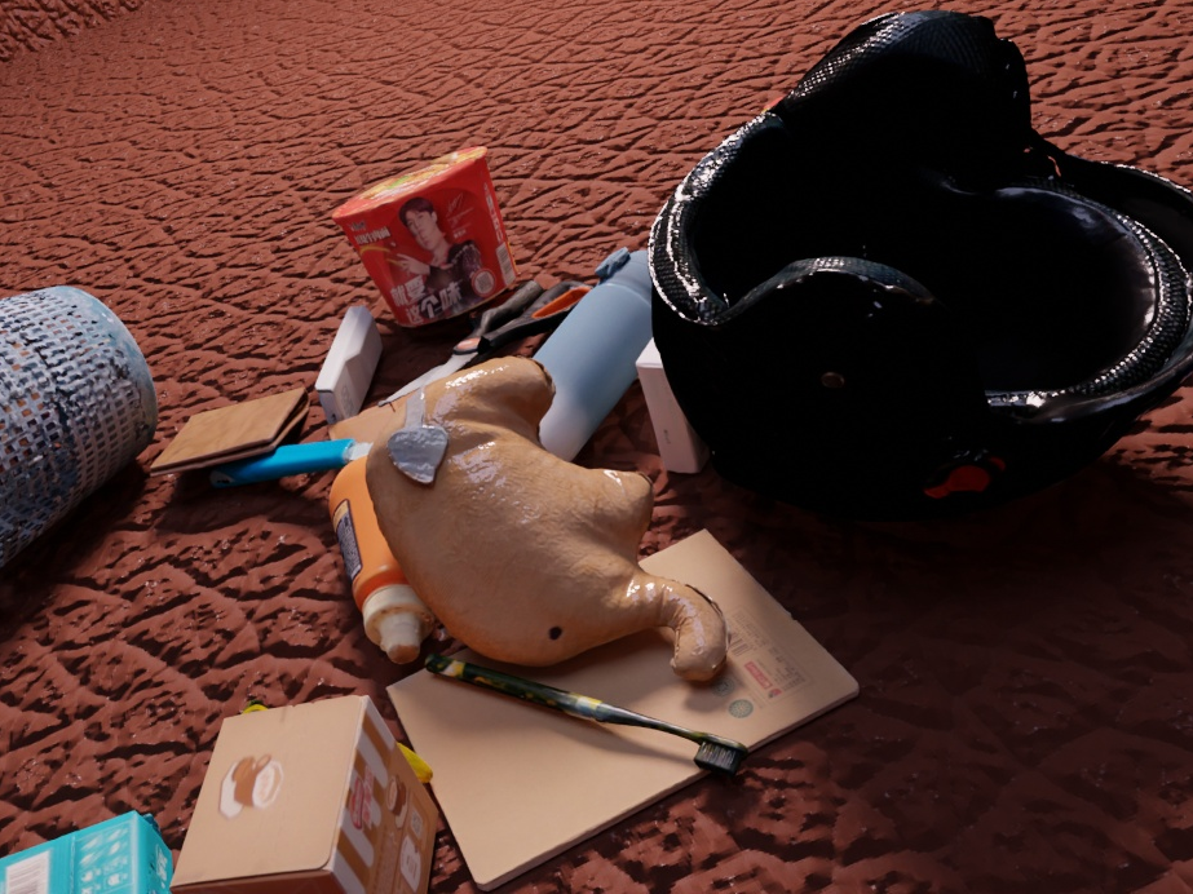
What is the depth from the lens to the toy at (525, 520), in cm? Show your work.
Opposite edges: (513, 357), (688, 681)
Actual span across the view ≈ 20.2 cm
Span in pixels = sqrt((688 - 513)^2 + (681 - 357)^2) = 368 px
Focal length ≈ 1190 px
Distance from the camera = focal length * actual span / span in pixels = 1190 * 20.2 / 368 = 65.3 cm
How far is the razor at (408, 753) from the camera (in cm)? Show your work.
Opposite edges: (248, 699), (432, 771)
Actual span across the view ≈ 10.5 cm
Span in pixels = sqrt((432 - 248)^2 + (771 - 699)^2) = 198 px
Distance from the camera = focal length * actual span / span in pixels = 1190 * 10.5 / 198 = 63.1 cm
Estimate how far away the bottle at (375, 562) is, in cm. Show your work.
Opposite edges: (337, 474), (415, 659)
Actual span across the view ≈ 12.3 cm
Span in pixels = sqrt((415 - 337)^2 + (659 - 474)^2) = 201 px
Distance from the camera = focal length * actual span / span in pixels = 1190 * 12.3 / 201 = 72.8 cm
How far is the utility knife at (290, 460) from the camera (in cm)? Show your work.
Opposite edges: (210, 475), (370, 447)
Actual span across the view ≈ 11.4 cm
Span in pixels = sqrt((370 - 210)^2 + (475 - 447)^2) = 162 px
Distance from the camera = focal length * actual span / span in pixels = 1190 * 11.4 / 162 = 83.7 cm
